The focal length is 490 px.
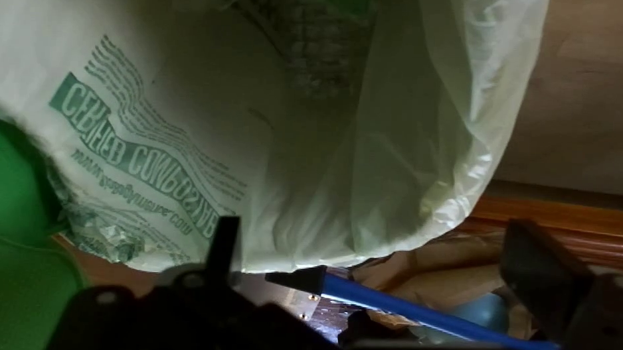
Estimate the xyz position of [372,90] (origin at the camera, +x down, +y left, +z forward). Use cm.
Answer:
(-4.7, -3.3, 27.3)

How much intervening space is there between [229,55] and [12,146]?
0.136 metres

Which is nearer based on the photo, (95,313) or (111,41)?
(95,313)

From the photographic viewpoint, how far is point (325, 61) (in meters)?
0.311

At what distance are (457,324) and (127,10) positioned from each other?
0.964 ft

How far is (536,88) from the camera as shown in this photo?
43.2 cm

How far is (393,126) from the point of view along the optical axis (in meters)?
0.254

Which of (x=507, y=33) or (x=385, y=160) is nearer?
(x=507, y=33)

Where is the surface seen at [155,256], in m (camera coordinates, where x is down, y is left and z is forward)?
(0.043, 0.083, 0.252)

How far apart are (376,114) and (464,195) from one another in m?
0.075

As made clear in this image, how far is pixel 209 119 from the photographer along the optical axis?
27.8cm

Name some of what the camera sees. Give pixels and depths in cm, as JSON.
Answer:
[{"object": "liner bag", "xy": [148, 93], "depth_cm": 25.3}]

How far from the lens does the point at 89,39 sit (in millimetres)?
211

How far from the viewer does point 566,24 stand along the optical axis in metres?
0.380

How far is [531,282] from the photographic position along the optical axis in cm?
14.6

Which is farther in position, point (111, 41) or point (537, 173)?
point (537, 173)

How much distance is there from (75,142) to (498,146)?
0.177 m

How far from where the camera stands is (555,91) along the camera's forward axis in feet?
1.420
